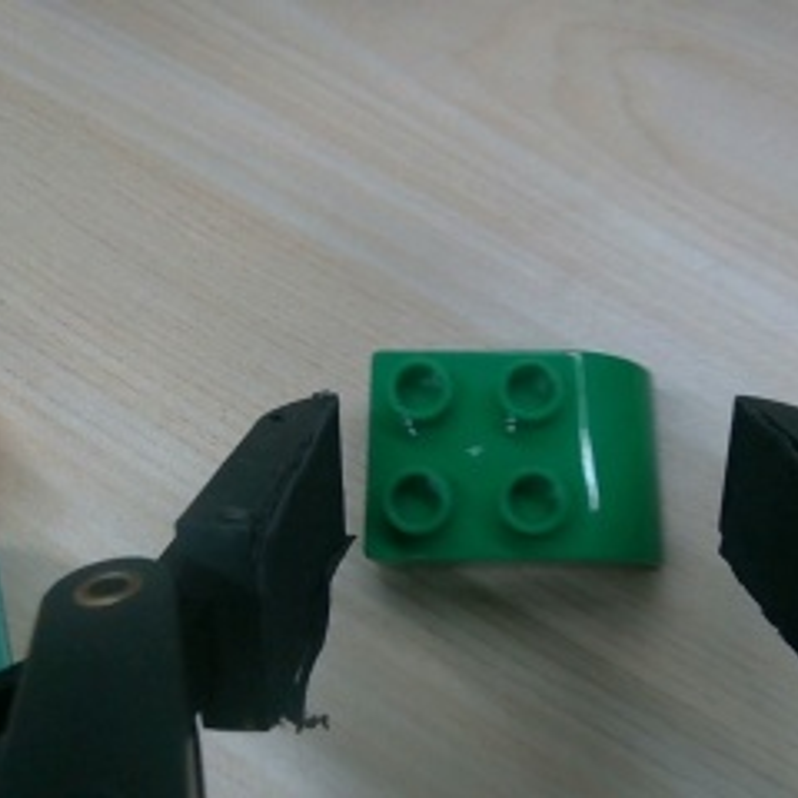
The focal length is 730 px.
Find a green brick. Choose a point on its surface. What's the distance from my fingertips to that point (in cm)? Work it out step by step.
Where the fingertips would meet: at (528, 440), depth ≈ 11.2 cm
Green brick: at (513, 460), depth ≈ 11.2 cm
Forward = object depth - fingertip depth = 11.2 - 11.2 = 0.0 cm
Right of the fingertips ≈ -0.2 cm
Down from the fingertips ≈ 0.3 cm
Total distance = √(forward² + right² + down²) = √(0.0² + (-0.2)² + 0.3²) = 0.4 cm
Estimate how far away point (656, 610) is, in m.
0.120
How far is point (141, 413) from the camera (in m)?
0.129
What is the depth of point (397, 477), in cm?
10.6
